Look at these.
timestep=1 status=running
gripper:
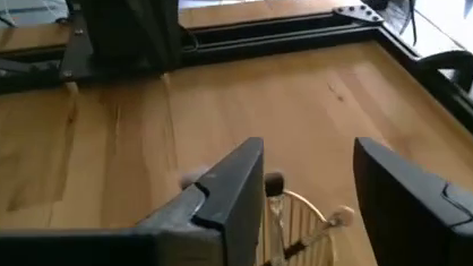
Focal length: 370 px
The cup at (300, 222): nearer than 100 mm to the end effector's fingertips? Nope
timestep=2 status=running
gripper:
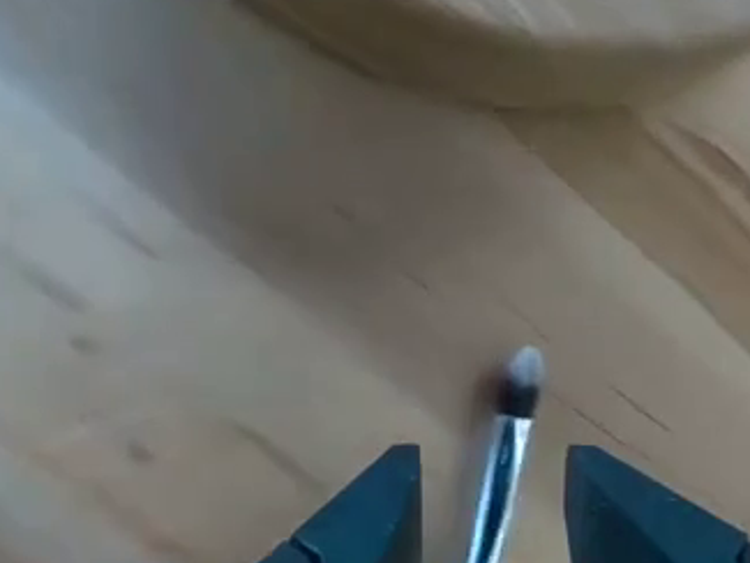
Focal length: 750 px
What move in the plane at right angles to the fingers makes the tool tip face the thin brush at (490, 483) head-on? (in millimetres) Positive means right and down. (-1, 8)
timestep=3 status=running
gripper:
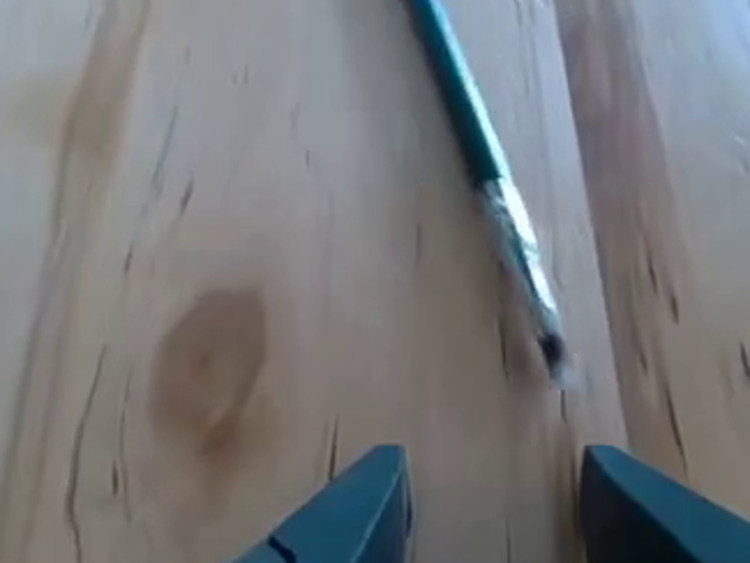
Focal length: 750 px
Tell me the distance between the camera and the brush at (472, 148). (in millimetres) 124
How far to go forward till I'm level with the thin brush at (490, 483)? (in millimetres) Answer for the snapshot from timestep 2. 11
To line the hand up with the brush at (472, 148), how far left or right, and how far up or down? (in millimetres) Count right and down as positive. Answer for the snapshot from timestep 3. (-4, -43)
